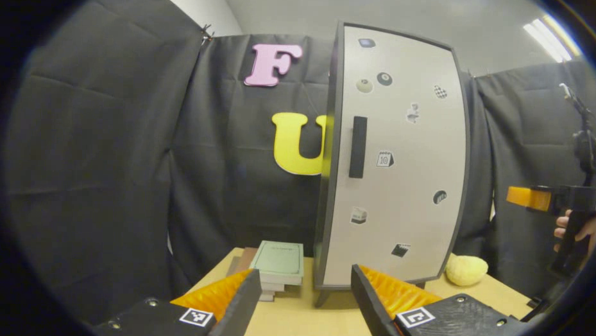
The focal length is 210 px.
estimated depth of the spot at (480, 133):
0.82 m
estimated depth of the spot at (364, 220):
0.44 m
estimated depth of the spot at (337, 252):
0.44 m
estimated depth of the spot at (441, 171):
0.43 m
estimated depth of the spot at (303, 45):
1.00 m
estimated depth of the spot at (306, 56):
0.99 m
